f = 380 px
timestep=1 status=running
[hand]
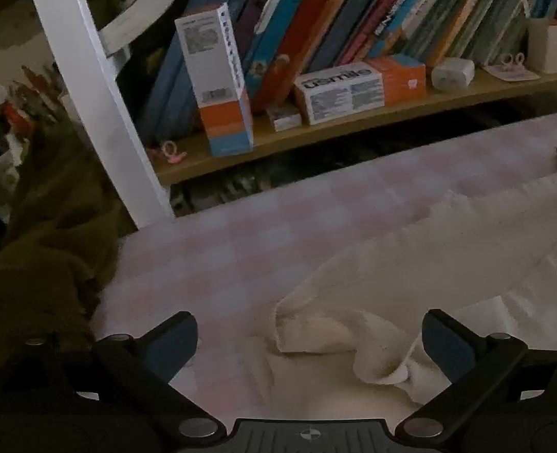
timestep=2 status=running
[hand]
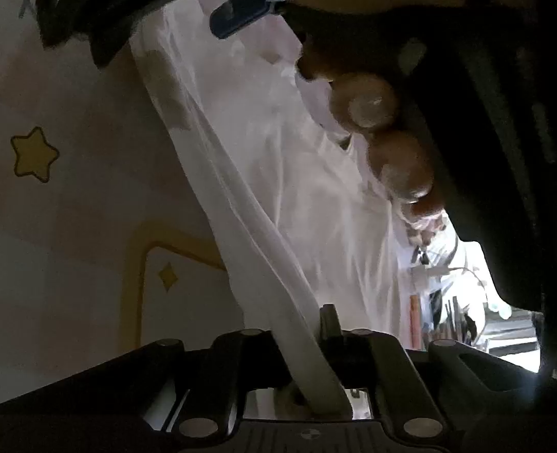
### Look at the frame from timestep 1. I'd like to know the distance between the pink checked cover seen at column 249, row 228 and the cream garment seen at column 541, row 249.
247 mm

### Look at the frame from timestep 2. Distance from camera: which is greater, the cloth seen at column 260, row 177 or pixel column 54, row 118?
the cloth seen at column 260, row 177

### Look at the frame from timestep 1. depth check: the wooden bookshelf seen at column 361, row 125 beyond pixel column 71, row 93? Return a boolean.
true

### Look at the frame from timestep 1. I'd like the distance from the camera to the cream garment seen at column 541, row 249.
246 mm

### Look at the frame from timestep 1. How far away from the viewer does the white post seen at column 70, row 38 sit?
253 mm

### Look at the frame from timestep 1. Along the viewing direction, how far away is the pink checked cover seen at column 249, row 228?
342 mm

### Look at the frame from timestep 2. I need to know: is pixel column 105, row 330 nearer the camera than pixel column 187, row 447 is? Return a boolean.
false

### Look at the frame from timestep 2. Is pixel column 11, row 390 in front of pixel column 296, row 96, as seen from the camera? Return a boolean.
true

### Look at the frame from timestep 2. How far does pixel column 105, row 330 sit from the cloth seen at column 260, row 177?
180 mm

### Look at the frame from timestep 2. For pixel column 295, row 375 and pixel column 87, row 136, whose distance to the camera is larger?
pixel column 87, row 136

